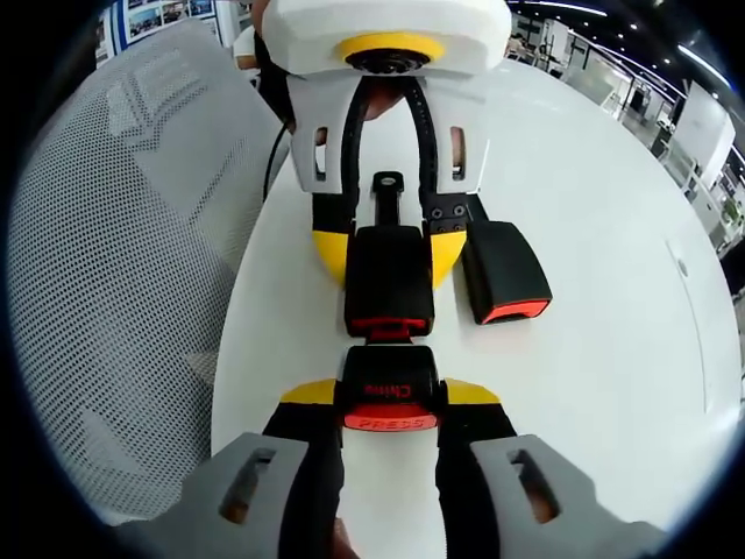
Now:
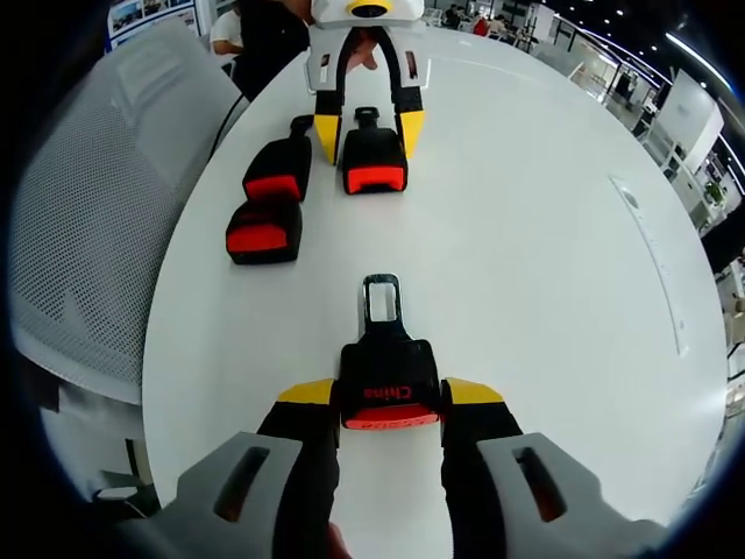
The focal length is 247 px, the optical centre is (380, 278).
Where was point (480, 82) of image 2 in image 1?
[546, 128]
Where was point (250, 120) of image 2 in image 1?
hidden
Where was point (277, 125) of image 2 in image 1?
hidden
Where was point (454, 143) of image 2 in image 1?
[557, 230]
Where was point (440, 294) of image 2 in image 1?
[563, 431]
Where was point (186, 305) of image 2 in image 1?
hidden
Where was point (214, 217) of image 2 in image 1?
[285, 335]
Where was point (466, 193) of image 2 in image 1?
[579, 306]
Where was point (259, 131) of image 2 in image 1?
hidden
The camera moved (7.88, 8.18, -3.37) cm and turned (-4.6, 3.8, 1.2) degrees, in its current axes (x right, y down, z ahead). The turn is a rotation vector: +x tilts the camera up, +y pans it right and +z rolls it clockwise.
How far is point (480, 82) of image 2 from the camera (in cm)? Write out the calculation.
Same point in image 1: (546, 128)
Lens distortion: too large to triangulate
Depth by eye: about 33.2 cm
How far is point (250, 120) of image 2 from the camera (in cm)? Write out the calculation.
Same point in image 1: hidden, so can't triangulate
Depth by eye: about 26.1 cm
